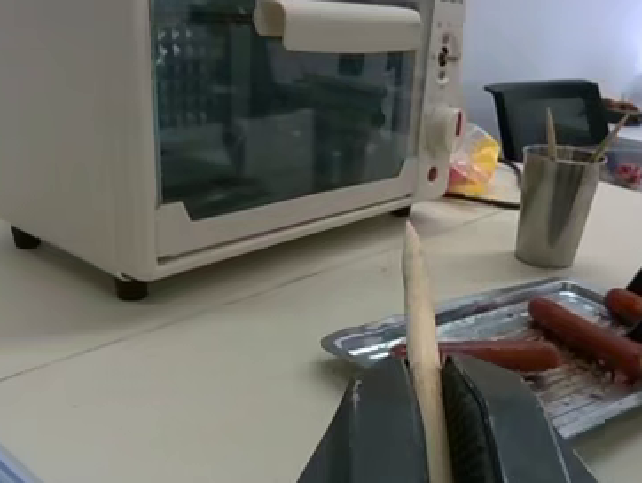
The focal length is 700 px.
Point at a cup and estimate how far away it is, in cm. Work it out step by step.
Pixel: (557, 190)
Endpoints: (554, 266), (564, 146)
Size in the image = √((564 - 554)² + (266 - 146)²) = 120 px
Physical size ≈ 10.1 cm
Distance from the camera = focal length × physical size / size in the image = 700 × 10.1 / 120 = 58.9 cm
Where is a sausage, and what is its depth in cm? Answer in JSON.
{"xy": [577, 332], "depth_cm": 39.0}
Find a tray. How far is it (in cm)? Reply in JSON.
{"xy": [580, 396], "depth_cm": 34.9}
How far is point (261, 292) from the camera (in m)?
0.435
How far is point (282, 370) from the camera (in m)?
0.354
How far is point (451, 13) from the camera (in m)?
0.567
